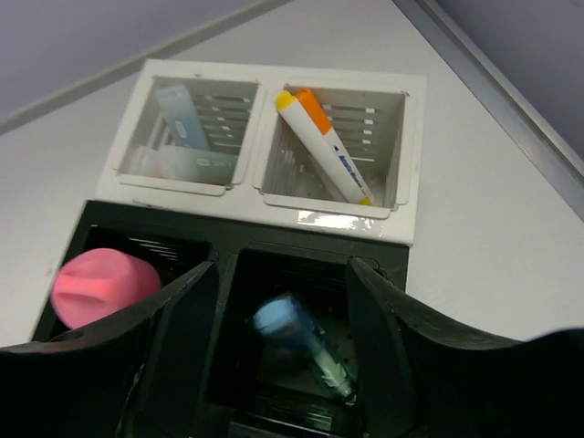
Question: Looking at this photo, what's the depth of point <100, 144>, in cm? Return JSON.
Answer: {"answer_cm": 38.8}

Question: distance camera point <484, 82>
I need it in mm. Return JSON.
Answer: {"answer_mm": 368}

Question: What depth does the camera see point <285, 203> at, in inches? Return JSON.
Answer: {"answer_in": 7.5}

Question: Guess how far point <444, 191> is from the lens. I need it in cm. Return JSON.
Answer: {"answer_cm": 32.2}

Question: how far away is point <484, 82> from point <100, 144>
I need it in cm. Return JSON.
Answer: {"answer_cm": 41.1}

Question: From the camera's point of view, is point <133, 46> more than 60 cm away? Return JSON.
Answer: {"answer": false}

